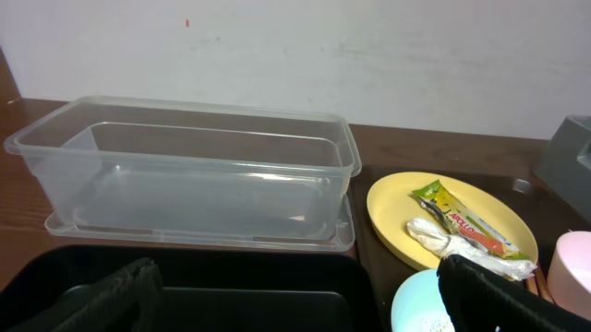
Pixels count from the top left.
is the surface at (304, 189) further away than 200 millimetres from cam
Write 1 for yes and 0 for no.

1

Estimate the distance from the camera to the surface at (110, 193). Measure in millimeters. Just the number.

287

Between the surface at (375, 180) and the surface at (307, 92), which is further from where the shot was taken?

surface at (307, 92)

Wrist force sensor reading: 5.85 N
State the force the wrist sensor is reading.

The wrist force sensor reads 5.85 N.

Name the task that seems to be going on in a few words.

Sorting or clearing items on a table

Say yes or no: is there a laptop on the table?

No, there isn't.

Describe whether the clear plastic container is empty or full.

The clear plastic container looks empty.

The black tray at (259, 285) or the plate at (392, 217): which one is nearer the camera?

black tray

